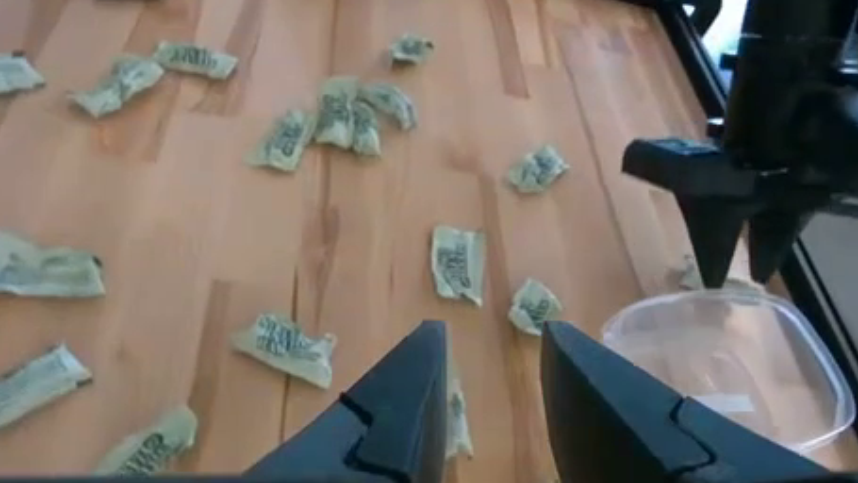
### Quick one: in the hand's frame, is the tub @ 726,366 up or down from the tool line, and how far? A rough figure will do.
6 in down

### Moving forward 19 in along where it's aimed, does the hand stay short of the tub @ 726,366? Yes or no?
no

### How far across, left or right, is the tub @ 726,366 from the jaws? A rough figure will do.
7 in right

